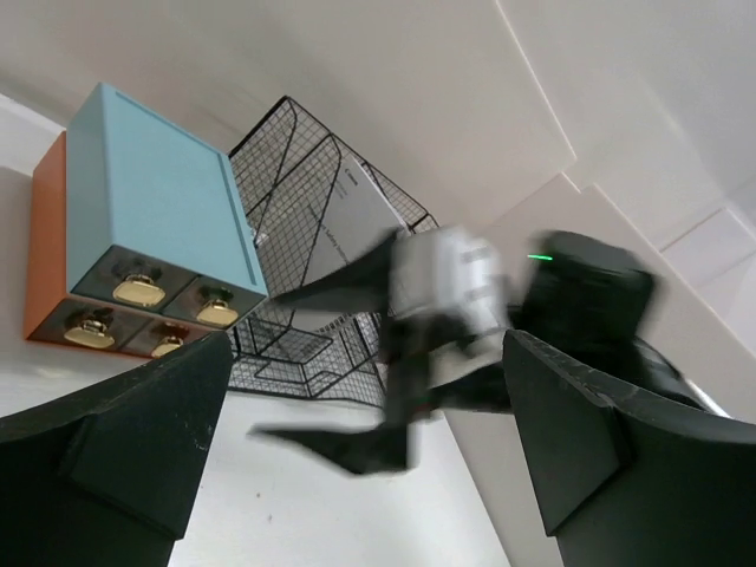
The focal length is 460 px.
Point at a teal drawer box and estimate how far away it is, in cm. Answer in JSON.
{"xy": [158, 233], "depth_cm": 40.3}
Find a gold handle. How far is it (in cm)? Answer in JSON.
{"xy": [137, 289], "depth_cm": 38.6}
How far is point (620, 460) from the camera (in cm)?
7.8
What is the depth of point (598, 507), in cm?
8.6
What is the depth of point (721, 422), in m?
0.073
